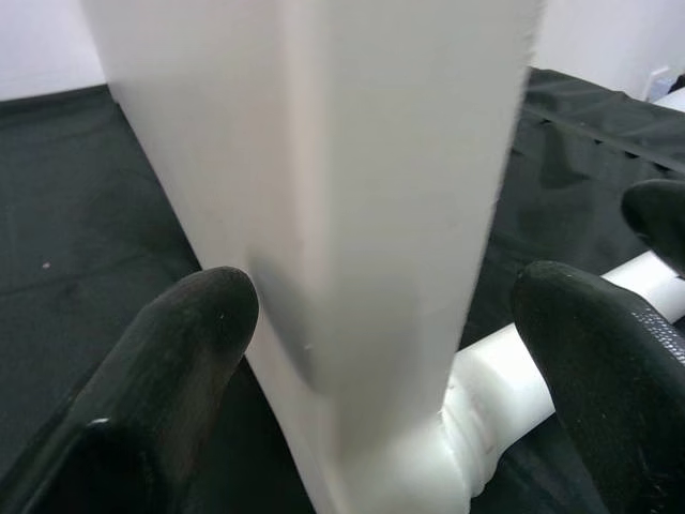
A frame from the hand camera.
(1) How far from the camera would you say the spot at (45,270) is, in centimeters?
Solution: 27.2
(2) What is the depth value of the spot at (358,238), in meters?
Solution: 0.071
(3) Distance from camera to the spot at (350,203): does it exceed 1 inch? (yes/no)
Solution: Yes.
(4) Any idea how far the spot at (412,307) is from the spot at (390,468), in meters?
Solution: 0.057
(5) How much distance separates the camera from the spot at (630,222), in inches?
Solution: 5.4
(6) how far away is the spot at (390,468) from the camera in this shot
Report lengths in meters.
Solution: 0.117
